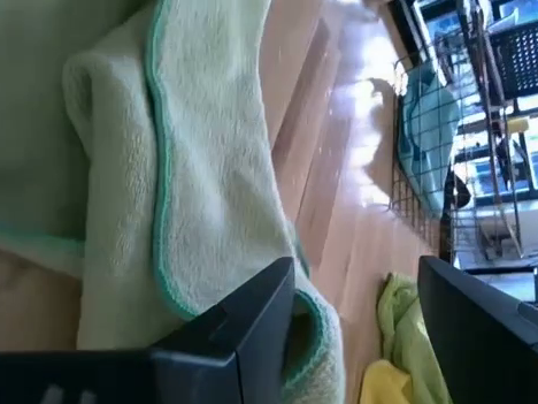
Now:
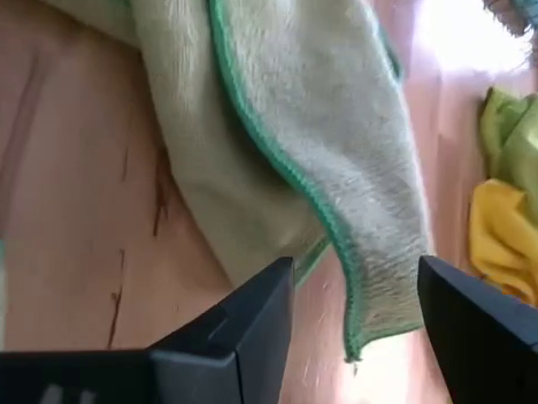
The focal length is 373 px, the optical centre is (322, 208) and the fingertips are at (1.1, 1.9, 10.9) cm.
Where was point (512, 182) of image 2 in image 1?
[401, 364]
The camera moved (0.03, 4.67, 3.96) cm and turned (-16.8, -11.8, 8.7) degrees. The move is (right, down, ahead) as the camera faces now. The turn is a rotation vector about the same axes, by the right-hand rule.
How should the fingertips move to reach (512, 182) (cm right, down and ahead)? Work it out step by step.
Same point in image 1: (401, 364)
Lens distortion: small
With the camera's turn undone = (401, 364) rotated by (16.8, 11.8, -8.7) degrees = (492, 234)
Parallax in y = 234 - 182 = 52 px
Pixels from centre = 234 - 208 = 26 px
Depth = (focal length · move down - pixels from centre · move ahead) / parallax = (373 · 4.67 - 26 · 3.96) / 52 = (1741.91 - 102.96) / 52 = 1638.95 / 52 = 31.5 cm
Right of the camera = (x - centre x) · depth / focal length = (512 - 322) · 31.5 / 373 = 16.0 cm
Down from the camera = (y - centre y) · depth / focal length = (182 - 208) · 31.5 / 373 = -2.2 cm
From the fingertips = (right, down, depth) - fingertips = (16.0, -2.2, 31.5) - (1.1, 1.9, 10.9) = (14.9, -4.1, 20.6) cm
Between the fingers? no
